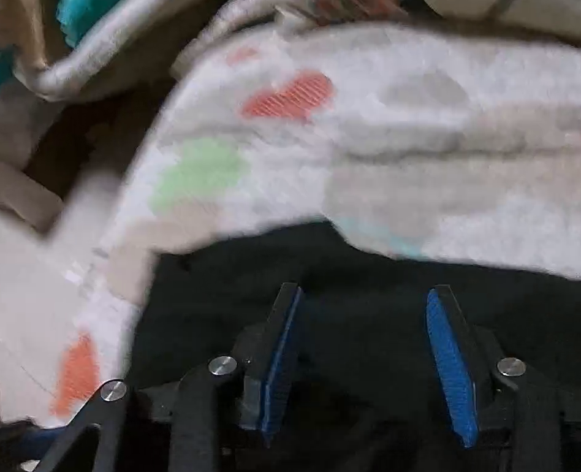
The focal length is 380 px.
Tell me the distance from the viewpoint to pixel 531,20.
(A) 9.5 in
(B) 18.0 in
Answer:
A
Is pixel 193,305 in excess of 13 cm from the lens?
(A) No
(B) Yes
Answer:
B
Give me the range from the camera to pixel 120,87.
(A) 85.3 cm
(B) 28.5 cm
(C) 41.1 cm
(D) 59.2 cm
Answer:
D
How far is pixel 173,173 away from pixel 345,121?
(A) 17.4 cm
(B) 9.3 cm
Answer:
A
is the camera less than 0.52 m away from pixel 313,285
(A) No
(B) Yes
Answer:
B
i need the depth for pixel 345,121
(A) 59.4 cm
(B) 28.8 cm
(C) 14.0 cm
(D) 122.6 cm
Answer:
B
